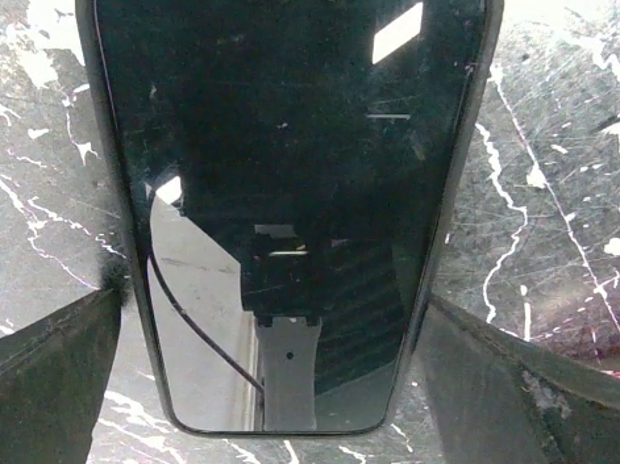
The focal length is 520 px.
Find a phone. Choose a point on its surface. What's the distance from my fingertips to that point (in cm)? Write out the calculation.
Where the fingertips would meet: pixel (264, 301), depth ≈ 14.9 cm
Phone: pixel (287, 76), depth ≈ 10.2 cm
Forward = object depth − fingertip depth = 10.2 − 14.9 = -4.7 cm
Right of the fingertips ≈ 0.5 cm
Down from the fingertips ≈ -5.0 cm
Distance = √(forward² + right² + down²) = √((-4.7)² + 0.5² + (-5.0)²) = 6.9 cm
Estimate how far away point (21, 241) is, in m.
0.136
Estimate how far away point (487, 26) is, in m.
0.097
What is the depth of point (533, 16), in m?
0.101
